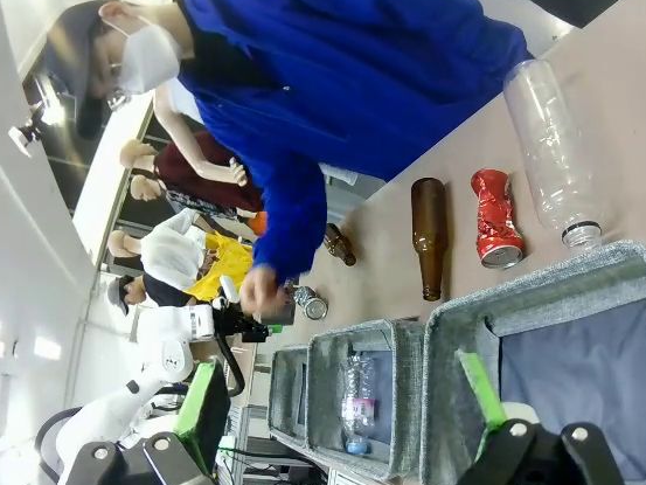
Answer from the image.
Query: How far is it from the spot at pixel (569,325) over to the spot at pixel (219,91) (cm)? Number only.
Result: 62
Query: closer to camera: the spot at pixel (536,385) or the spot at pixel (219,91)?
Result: spot at pixel (536,385)
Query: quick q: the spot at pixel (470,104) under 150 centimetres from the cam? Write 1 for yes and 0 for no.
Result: 1
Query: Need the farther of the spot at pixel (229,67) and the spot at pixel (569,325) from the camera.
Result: spot at pixel (229,67)
